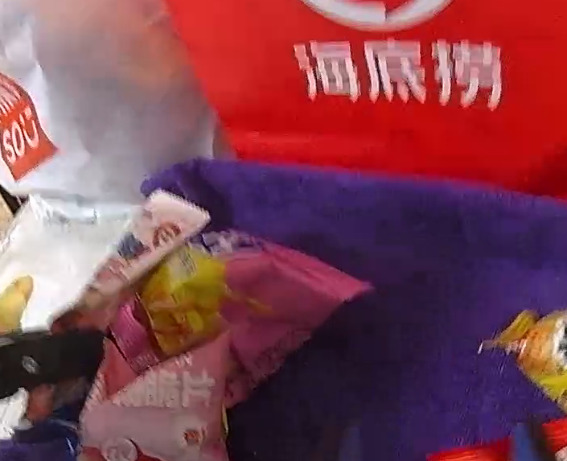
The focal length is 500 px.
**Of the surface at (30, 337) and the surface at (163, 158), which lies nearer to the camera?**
the surface at (30, 337)

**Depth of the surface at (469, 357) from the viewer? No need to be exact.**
about 19 centimeters

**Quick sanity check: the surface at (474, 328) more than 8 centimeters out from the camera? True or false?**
true

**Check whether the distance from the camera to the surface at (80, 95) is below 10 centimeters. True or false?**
false

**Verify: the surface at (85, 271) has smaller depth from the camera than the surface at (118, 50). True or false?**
false

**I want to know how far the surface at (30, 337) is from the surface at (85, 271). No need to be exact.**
about 18 centimeters

